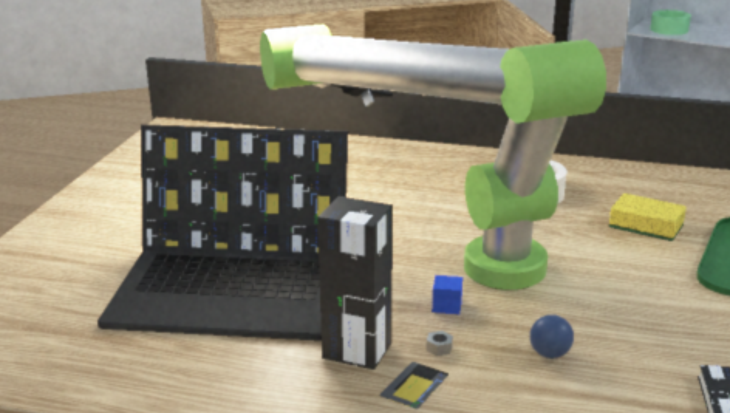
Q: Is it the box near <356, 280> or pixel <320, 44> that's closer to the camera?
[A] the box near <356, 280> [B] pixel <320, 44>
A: A
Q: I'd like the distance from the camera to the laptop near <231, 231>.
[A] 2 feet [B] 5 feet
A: B
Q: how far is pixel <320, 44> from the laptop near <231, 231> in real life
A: 1 foot.
